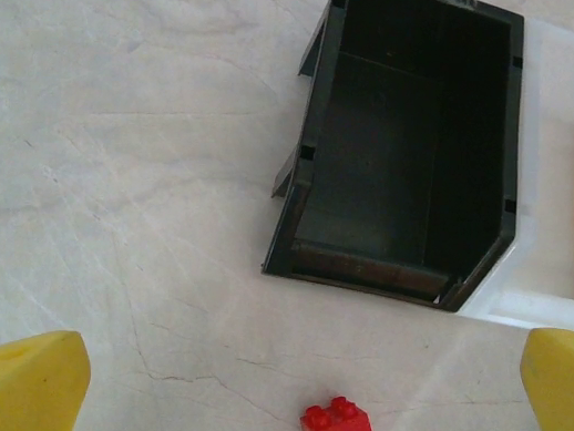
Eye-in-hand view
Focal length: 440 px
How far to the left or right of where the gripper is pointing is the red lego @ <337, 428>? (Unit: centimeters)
1.9 centimeters to the right to line up with the red lego @ <337, 428>.
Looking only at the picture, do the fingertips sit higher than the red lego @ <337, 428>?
Yes.
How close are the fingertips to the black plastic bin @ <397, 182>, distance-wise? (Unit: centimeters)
Looks like 22.2 centimeters.
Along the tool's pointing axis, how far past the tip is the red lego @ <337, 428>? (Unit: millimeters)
The red lego @ <337, 428> is 82 millimeters ahead.
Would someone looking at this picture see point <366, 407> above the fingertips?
No.
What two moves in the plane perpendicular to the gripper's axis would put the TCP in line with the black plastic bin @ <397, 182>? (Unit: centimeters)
In gripper coordinates, pointing the fingers straight at the black plastic bin @ <397, 182> calls for a shift of 6.7 centimeters to the right and 5.6 centimeters down.
